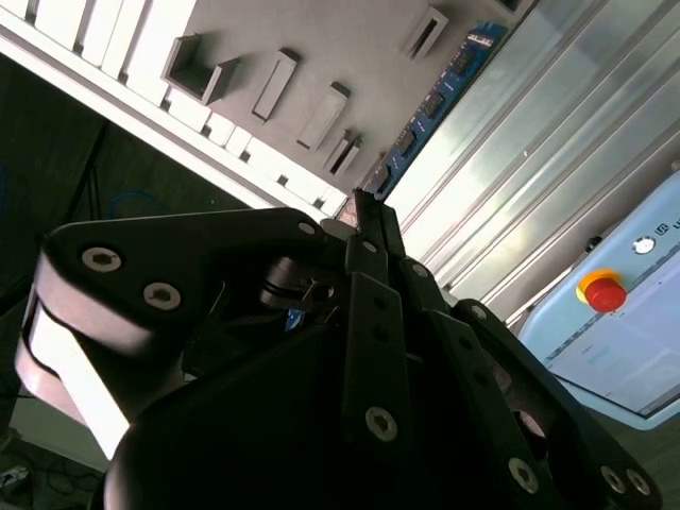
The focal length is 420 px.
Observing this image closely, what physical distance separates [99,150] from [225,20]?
3.737 ft

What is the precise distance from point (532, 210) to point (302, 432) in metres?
0.370

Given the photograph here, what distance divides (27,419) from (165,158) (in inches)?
55.76

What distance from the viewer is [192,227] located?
0.094m

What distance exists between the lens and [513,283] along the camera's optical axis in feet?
1.384

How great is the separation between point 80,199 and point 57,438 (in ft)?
4.139

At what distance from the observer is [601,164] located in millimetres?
355

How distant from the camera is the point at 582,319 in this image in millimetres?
387

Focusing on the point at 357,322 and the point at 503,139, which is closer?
the point at 357,322

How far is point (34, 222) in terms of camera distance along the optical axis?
1.424m

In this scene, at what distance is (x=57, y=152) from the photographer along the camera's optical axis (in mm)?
1284

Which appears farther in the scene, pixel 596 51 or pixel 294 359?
pixel 596 51

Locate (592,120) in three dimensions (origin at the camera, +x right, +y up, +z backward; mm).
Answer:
(206, 106, -338)

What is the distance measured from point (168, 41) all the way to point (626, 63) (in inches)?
14.05

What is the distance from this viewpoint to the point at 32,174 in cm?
133.5

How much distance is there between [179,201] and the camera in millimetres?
1317

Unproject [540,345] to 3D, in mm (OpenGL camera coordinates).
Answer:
(195, -91, -406)

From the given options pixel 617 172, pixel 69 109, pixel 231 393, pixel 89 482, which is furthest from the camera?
pixel 89 482

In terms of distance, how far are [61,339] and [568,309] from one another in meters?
0.405

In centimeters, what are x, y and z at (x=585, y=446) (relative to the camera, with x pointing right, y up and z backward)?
(5.2, -4.1, -8.8)

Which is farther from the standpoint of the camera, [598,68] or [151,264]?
[598,68]

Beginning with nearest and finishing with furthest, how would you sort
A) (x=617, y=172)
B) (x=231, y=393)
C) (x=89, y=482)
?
(x=231, y=393)
(x=617, y=172)
(x=89, y=482)

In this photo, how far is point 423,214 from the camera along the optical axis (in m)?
0.393
